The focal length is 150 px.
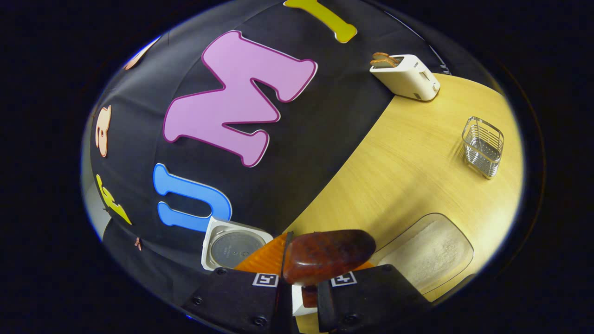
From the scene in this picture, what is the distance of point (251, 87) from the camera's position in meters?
0.278

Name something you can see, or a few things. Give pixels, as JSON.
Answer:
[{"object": "white toaster", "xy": [406, 76]}, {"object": "wire chopstick holder", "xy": [482, 146]}, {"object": "spoon", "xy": [327, 254]}, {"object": "rice tray", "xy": [429, 253]}]

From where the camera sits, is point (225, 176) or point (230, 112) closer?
point (230, 112)

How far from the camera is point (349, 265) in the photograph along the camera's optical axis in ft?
0.171

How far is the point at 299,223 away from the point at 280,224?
8.3cm

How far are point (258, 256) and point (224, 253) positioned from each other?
386 millimetres

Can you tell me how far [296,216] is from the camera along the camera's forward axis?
0.652 meters

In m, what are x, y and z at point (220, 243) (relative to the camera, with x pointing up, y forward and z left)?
(-0.241, 0.349, 0.228)

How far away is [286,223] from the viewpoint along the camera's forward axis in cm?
65.0

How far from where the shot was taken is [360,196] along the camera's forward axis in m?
0.461

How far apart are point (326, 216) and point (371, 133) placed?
1.332ft

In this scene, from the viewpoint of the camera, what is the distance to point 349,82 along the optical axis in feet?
1.203

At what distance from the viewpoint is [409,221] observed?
274mm

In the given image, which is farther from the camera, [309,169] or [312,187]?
[312,187]

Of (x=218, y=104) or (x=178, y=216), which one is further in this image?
(x=178, y=216)

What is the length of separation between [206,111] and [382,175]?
52.2 centimetres

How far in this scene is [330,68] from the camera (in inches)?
12.65

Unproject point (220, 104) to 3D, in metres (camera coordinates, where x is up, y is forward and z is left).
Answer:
(0.171, 0.273, 0.176)
